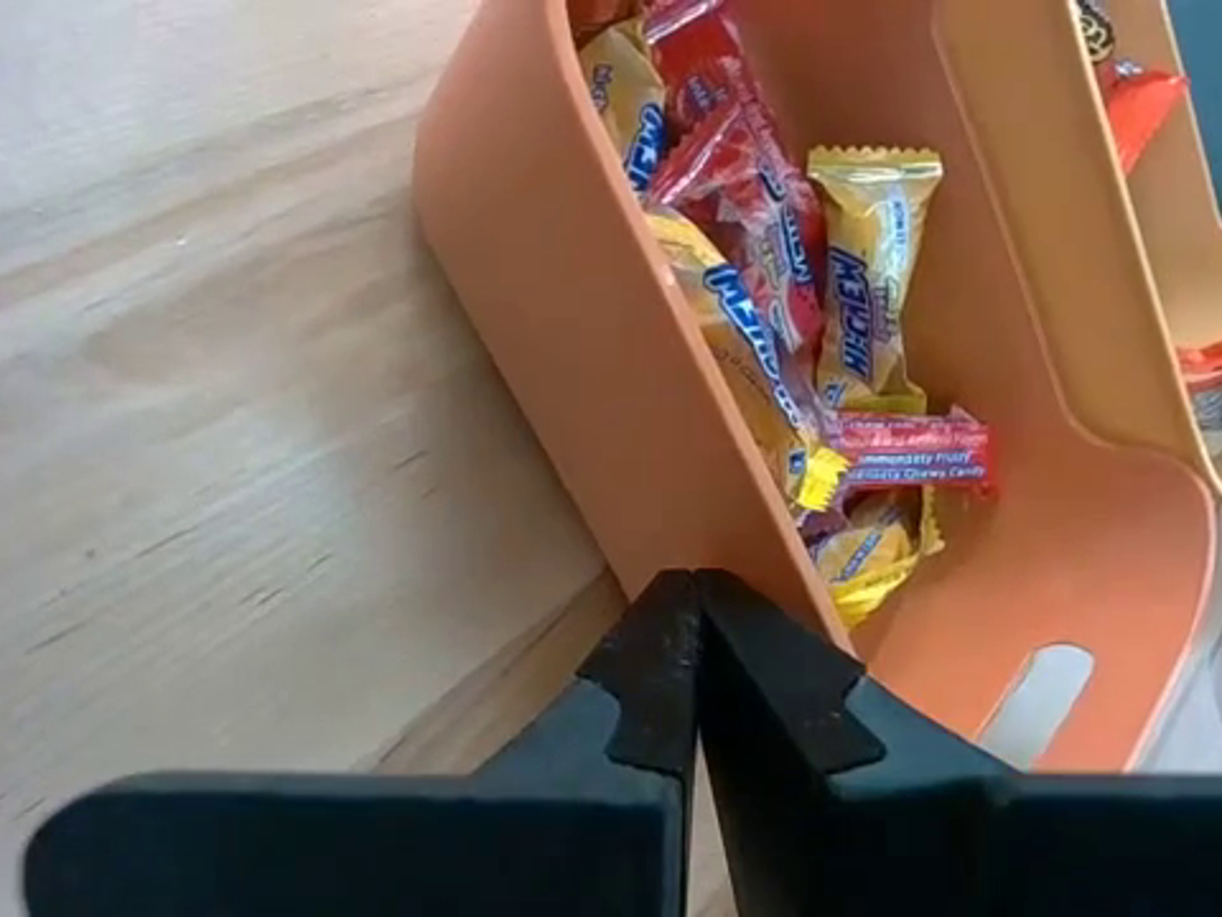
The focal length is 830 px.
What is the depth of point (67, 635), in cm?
10.0
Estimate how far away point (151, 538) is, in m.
0.106
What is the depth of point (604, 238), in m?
0.091
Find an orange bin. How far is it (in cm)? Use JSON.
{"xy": [1070, 564], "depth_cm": 16.7}
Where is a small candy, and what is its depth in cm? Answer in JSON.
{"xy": [879, 182], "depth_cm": 14.7}
